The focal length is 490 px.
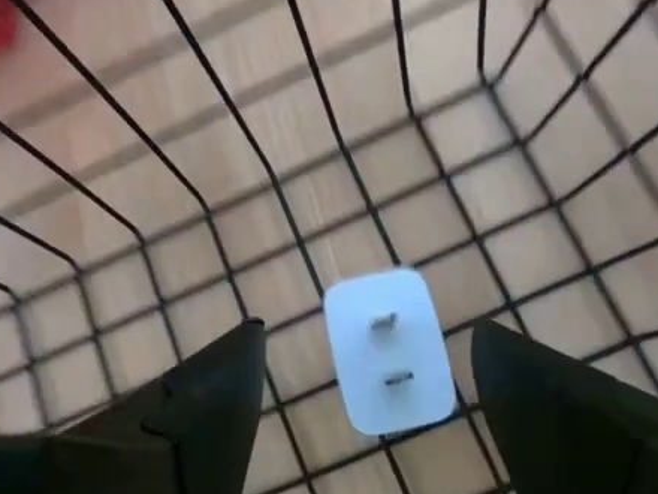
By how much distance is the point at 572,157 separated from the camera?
17.1 cm

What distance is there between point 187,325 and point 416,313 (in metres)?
0.09

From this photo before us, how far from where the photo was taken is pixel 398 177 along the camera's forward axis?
0.18 meters

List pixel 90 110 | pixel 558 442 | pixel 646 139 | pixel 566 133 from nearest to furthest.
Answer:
pixel 558 442 < pixel 646 139 < pixel 566 133 < pixel 90 110

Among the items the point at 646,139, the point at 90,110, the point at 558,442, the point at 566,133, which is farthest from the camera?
the point at 90,110

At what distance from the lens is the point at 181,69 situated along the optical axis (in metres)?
0.20

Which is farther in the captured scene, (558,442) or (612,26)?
(612,26)

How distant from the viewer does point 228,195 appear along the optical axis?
0.19m

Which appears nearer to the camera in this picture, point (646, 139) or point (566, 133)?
point (646, 139)

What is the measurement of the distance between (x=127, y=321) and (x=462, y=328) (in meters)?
0.12

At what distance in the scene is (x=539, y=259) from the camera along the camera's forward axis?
0.17 meters

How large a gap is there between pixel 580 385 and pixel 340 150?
130 mm

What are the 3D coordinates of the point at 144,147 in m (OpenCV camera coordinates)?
(-0.075, -0.040, 0.196)

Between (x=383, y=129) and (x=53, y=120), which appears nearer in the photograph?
(x=383, y=129)

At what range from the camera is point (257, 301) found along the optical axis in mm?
176

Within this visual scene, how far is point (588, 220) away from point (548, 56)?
6.4 cm

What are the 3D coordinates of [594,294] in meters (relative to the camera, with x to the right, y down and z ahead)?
(0.088, 0.016, 0.160)

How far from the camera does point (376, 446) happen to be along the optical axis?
16.0 centimetres

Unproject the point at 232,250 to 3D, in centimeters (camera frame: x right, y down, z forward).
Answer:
(-3.6, 0.1, 18.2)

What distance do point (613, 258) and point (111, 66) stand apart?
0.687 ft

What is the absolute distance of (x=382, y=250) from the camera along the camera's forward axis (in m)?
0.17

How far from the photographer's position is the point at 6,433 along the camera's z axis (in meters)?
0.18

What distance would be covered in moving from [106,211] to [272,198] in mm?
68
